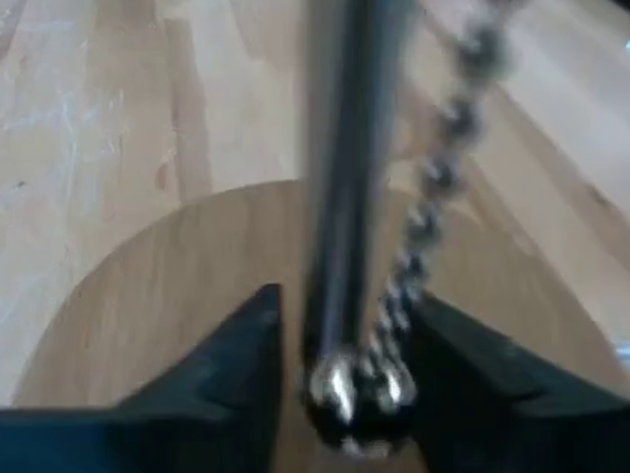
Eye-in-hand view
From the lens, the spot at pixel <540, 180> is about 21.7 centimetres away.
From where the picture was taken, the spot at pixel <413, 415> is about 9.0 centimetres away.
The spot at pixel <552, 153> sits 23.2 centimetres from the camera.
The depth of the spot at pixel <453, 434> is 7.4 centimetres.
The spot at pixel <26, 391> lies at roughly 13.8 centimetres from the camera.
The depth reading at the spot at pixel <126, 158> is 21.6 centimetres.
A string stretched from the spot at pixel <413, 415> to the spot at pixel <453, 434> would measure 1.6 centimetres.
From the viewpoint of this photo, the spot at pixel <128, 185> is 20.3 centimetres away.
